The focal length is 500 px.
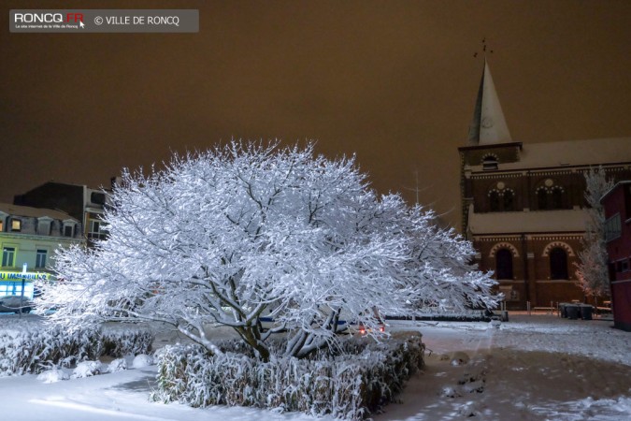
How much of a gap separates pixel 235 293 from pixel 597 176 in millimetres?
34855

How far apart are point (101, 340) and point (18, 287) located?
101 ft

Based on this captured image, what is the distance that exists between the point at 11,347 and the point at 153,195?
19.1ft

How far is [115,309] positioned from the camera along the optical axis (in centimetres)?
991

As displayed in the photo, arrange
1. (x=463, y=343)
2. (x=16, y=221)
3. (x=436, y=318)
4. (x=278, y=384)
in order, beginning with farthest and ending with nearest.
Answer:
1. (x=16, y=221)
2. (x=436, y=318)
3. (x=463, y=343)
4. (x=278, y=384)

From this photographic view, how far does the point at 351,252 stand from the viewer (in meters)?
9.51

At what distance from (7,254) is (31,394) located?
35.7 m

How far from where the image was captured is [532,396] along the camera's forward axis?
10.3 meters

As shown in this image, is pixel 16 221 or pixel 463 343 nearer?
pixel 463 343

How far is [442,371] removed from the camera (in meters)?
13.2

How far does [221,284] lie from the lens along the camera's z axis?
9.41 meters

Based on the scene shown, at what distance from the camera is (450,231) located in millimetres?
14641

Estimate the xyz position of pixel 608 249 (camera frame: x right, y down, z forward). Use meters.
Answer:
(16.84, 2.23, 28.62)

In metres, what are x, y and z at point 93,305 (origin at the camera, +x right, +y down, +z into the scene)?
(-4.50, 1.93, 10.11)

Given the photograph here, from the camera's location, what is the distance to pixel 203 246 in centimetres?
934

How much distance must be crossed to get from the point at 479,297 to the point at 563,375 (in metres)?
2.72

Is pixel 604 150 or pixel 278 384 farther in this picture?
pixel 604 150

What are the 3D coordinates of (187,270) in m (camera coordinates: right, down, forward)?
(-2.34, 1.10, 9.09)

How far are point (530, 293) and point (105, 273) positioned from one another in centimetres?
4136

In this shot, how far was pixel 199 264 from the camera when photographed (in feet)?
29.1

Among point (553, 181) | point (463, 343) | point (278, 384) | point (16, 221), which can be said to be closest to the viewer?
point (278, 384)

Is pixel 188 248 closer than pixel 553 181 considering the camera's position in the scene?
Yes

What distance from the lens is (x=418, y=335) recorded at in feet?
47.4
